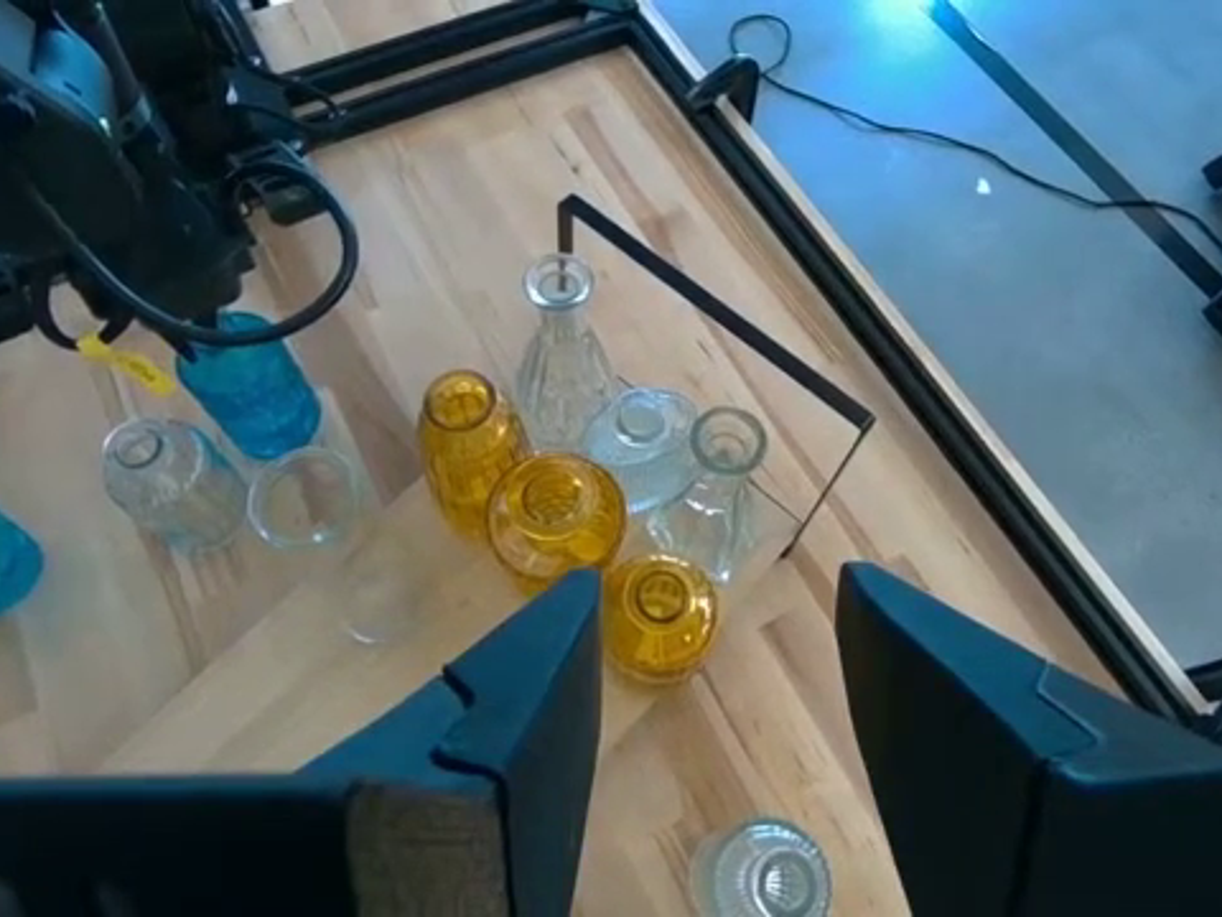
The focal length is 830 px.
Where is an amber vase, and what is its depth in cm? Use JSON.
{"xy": [472, 441], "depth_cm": 41.8}
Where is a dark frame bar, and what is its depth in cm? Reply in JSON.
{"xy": [416, 90], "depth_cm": 70.4}
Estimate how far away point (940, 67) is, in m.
2.03
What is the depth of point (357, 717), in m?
0.45
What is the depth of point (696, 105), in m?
0.70
